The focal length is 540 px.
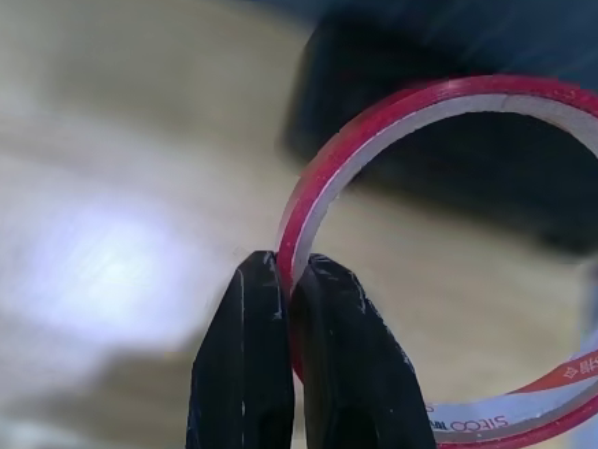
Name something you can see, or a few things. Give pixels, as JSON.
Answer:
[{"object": "thin red tape ring", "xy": [553, 386]}]

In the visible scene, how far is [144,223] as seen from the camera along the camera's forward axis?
269 millimetres

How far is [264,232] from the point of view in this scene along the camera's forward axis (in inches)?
11.40

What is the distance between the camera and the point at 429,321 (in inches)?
12.34

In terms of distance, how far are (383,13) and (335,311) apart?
0.230 meters

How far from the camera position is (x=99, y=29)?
0.935 feet

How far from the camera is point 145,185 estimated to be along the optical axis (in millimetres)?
273

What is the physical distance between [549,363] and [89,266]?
27.2 cm

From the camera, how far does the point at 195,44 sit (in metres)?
0.301

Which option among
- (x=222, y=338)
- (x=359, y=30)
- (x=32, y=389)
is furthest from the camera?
(x=359, y=30)

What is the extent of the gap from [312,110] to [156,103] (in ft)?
0.274

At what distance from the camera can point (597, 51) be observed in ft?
0.951

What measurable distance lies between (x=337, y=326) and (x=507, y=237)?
27.3cm

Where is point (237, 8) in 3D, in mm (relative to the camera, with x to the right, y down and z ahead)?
(-36, -123, 311)

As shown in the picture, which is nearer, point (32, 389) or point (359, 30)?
point (32, 389)

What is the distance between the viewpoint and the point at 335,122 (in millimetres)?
278

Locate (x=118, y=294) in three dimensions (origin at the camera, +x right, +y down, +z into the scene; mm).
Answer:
(-88, 34, 256)

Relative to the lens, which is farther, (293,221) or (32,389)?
(32,389)
